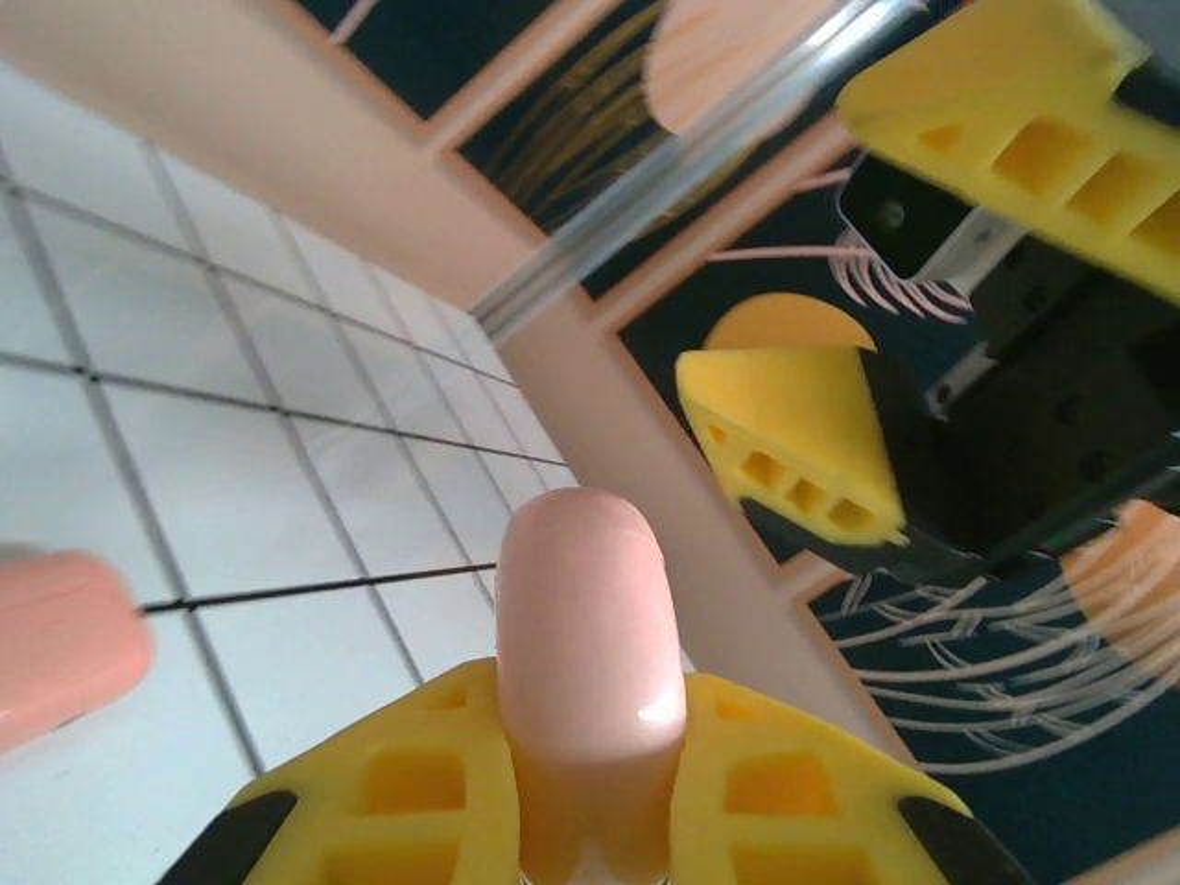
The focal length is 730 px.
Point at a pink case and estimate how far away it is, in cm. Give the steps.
Position in the image: (76, 640)
Edges: (77, 552), (77, 716)
Apparent span = 716 − 552 = 164 px
Actual span ≈ 4.4 cm
Depth = focal length × actual span / apparent span = 730 × 4.4 / 164 = 19.6 cm
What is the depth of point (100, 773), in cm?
19.0
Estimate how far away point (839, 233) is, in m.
0.744
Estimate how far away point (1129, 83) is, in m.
0.098
